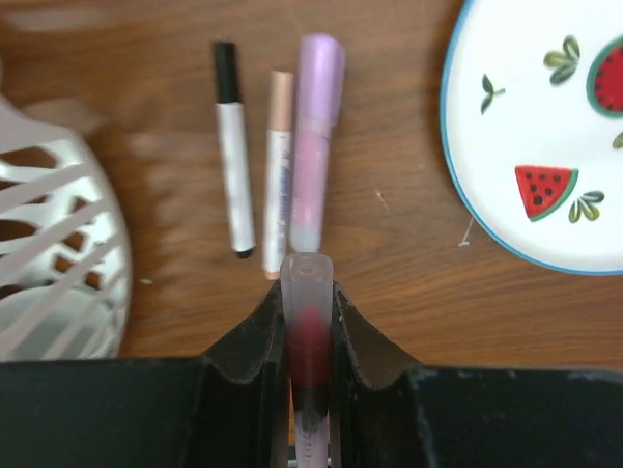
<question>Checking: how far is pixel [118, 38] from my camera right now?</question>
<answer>8.3 in.</answer>
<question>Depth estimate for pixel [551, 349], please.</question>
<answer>11.1 in.</answer>
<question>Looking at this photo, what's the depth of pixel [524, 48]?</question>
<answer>7.9 in.</answer>
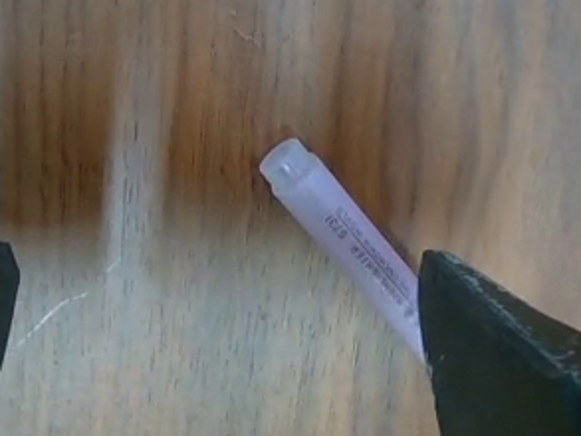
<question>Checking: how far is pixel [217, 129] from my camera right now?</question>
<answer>6.1 in.</answer>
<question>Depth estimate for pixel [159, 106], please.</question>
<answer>6.0 in.</answer>
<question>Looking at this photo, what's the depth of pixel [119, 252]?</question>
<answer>6.4 in.</answer>
